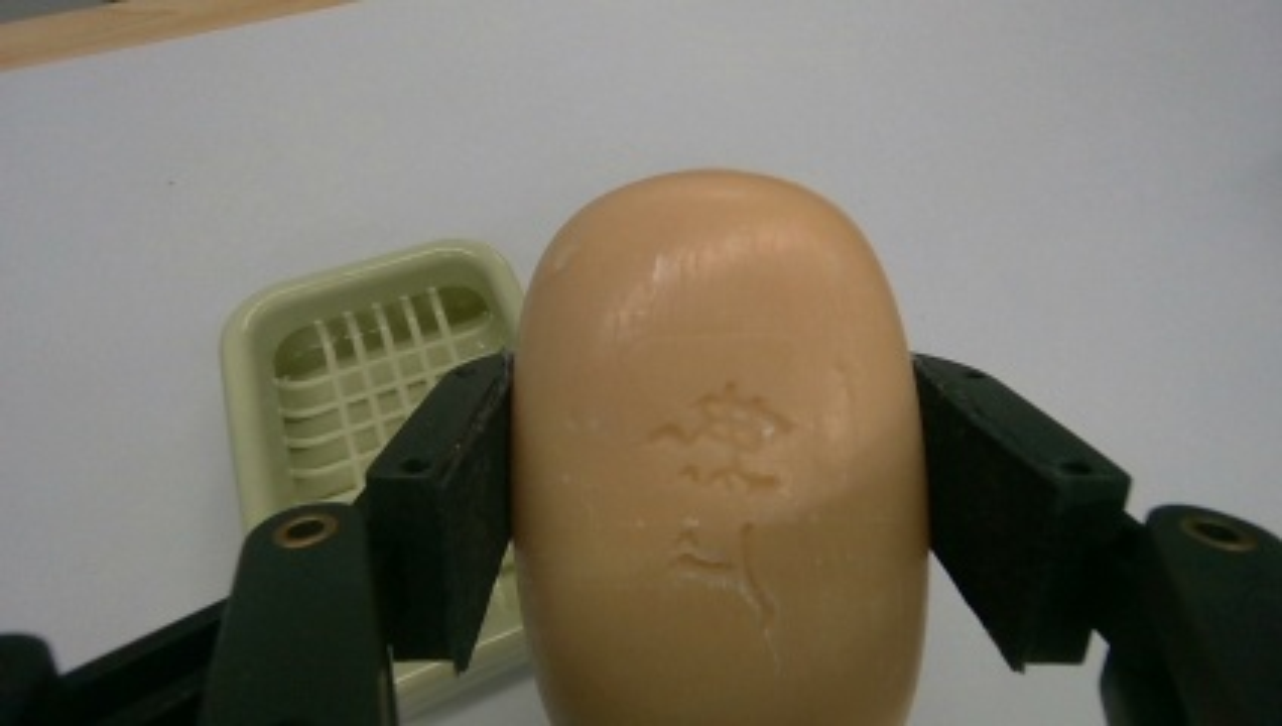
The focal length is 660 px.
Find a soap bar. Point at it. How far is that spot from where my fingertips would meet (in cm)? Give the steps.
Where the fingertips would meet: pixel (697, 406), depth ≈ 11.4 cm
Soap bar: pixel (718, 464), depth ≈ 7.5 cm
Forward = object depth − fingertip depth = 7.5 − 11.4 = -3.9 cm
Right of the fingertips ≈ -0.1 cm
Down from the fingertips ≈ 0.4 cm
Distance = √(forward² + right² + down²) = √((-3.9)² + (-0.1)² + 0.4²) = 3.9 cm
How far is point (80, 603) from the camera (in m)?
0.174
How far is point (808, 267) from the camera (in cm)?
8.1
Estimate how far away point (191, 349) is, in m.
0.214
